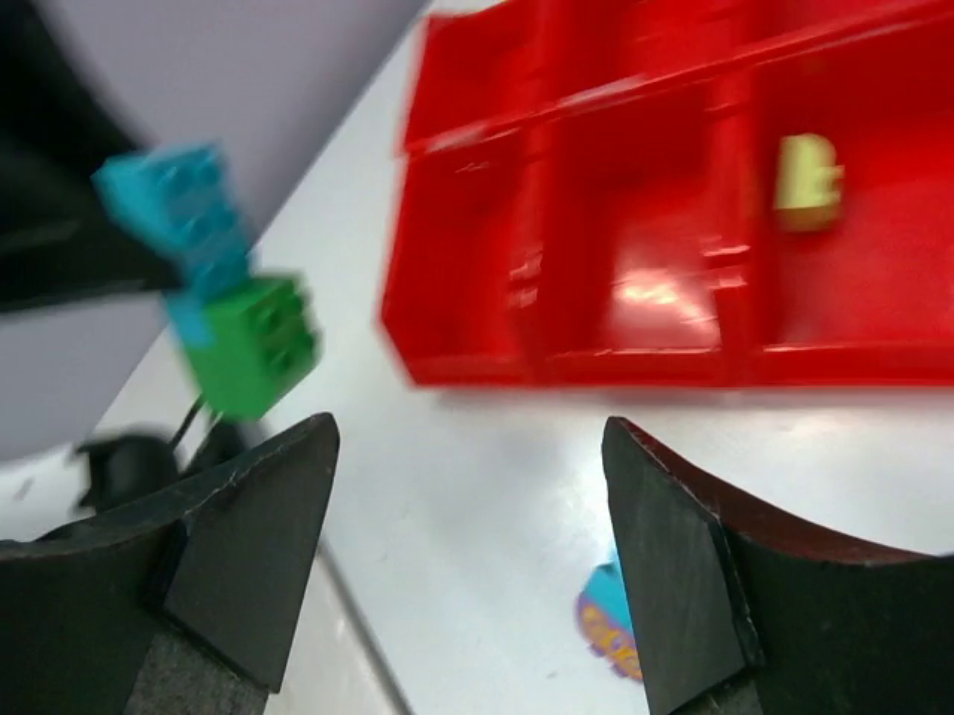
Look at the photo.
If a photographer sorted just the yellow lego at (810, 178) and the green lego at (260, 353) into near and far layers, would the green lego at (260, 353) go in the background or the foreground? Format: JSON
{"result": "the foreground"}
Suppose a light puff of air blows the green lego at (260, 353) slightly toward the camera's left. Do the green lego at (260, 353) and the yellow lego at (810, 178) end up closer together or further apart? Format: JSON
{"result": "further apart"}
Suppose the robot is aiming for the yellow lego at (810, 178) but is positioned above the green lego at (260, 353) by mistake. To fix this, should it move left or right? Format: JSON
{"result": "right"}
If your eyes travel up the frame, which of the yellow lego at (810, 178) or the green lego at (260, 353) is the final one they meet? Format: JSON
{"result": "the yellow lego"}
Were the two exactly the same model, which would appear bigger in this gripper's view, the yellow lego at (810, 178) or the green lego at (260, 353)? Format: JSON
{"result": "the green lego"}
